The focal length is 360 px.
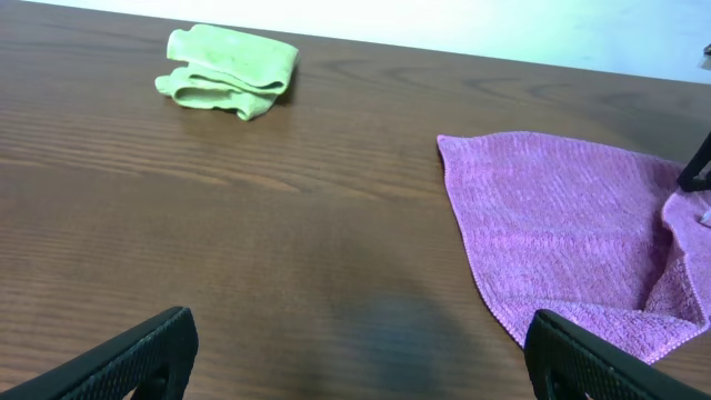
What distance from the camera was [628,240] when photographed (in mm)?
313

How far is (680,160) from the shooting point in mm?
421

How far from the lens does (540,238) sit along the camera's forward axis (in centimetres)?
30.4

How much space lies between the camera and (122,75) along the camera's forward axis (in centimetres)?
42.5

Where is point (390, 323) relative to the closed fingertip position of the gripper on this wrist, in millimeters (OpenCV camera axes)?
(22, 49, 146)

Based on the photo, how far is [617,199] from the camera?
1.167 ft

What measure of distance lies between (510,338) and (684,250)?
174 millimetres

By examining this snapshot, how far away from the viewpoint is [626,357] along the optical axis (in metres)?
0.07

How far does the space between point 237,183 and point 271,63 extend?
160 mm

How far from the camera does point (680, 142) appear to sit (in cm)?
45.1

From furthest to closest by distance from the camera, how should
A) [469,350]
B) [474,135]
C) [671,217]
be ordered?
1. [474,135]
2. [671,217]
3. [469,350]

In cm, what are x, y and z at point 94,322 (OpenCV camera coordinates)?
(-16.4, 7.6, 22.2)

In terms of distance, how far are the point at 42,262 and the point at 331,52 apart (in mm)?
423

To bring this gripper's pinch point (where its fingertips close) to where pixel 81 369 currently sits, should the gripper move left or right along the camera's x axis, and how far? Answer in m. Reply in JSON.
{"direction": "left", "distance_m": 0.047}

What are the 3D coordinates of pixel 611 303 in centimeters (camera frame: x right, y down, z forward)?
(19.0, 7.7, 26.8)

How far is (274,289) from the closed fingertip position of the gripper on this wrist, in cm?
16.8

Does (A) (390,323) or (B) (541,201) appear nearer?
(A) (390,323)

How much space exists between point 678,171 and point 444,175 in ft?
0.82

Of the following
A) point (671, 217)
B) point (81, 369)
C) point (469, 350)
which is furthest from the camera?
point (671, 217)

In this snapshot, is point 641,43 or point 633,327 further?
point 641,43

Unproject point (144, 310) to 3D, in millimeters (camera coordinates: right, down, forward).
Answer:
(-138, 71, 230)

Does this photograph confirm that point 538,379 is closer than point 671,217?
Yes

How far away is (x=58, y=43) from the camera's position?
1.521 feet

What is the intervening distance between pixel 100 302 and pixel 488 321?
25.8 cm

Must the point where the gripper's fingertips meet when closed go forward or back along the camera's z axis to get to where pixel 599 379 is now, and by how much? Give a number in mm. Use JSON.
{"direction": "back", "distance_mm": 28}

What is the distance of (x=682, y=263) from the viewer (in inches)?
10.55
